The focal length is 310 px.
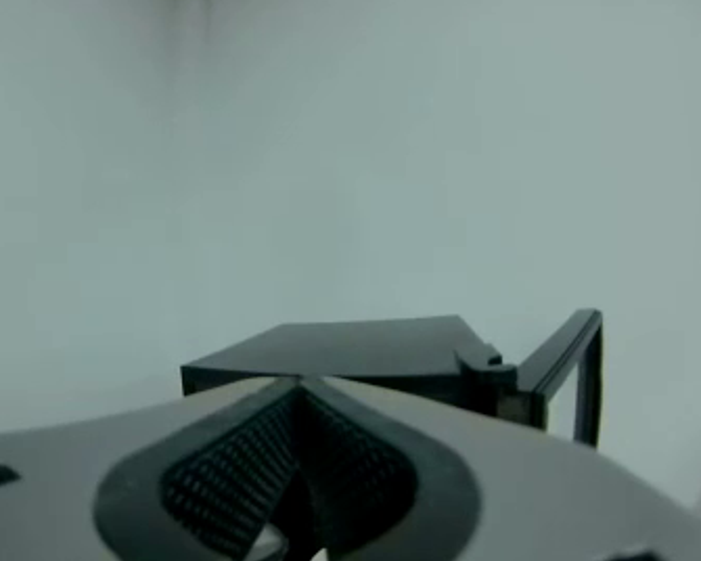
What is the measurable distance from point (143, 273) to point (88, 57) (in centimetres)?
77.7

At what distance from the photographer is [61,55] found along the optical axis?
570 millimetres

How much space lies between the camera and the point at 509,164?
0.767 metres

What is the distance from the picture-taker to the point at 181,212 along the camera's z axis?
40.84 inches

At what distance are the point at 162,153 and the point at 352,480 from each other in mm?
1266

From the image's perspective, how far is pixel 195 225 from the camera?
40.46 inches

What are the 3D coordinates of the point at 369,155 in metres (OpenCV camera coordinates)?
(0.060, -0.353, 0.860)

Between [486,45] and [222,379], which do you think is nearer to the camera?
[222,379]

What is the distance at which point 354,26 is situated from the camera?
2.697ft

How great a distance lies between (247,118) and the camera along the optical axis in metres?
0.948

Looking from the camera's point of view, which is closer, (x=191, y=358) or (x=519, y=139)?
(x=519, y=139)

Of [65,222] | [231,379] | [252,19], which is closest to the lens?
[231,379]

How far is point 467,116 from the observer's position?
0.777 m

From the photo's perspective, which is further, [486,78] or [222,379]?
[486,78]

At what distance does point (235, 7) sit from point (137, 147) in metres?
0.726

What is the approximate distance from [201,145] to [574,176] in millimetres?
1192

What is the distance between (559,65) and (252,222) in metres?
1.039

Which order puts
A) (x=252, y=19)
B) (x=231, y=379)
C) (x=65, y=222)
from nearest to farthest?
(x=231, y=379) → (x=65, y=222) → (x=252, y=19)

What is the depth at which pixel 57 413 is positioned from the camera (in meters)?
0.645

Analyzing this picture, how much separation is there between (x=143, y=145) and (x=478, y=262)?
115.9cm

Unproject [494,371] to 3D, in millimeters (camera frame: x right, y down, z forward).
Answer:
(124, 80, 268)

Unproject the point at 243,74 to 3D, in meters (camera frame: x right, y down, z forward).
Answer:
(-0.376, -0.741, 0.940)

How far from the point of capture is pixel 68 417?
0.672 metres
